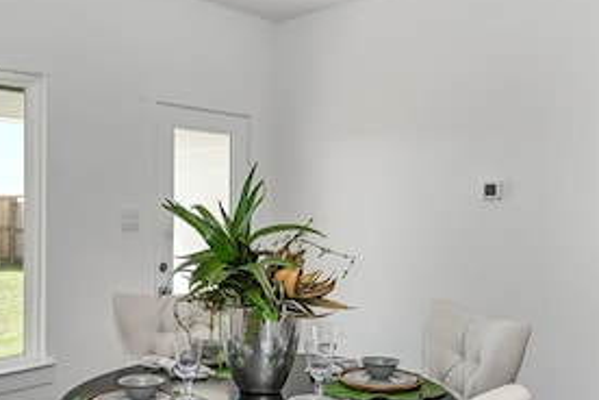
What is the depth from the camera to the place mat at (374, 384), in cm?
227.5
